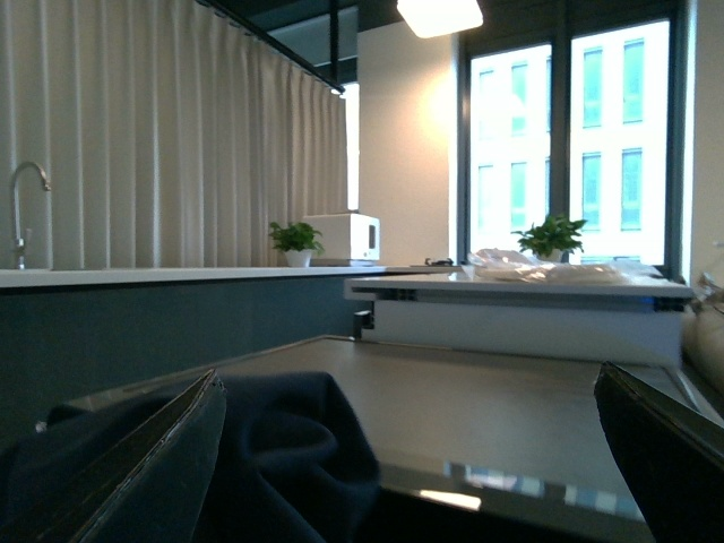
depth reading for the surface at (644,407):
82 mm
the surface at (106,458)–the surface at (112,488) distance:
8 mm
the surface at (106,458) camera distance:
72 mm
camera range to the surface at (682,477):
75 mm
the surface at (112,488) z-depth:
66 mm
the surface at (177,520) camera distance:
79 mm
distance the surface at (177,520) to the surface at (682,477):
88 mm
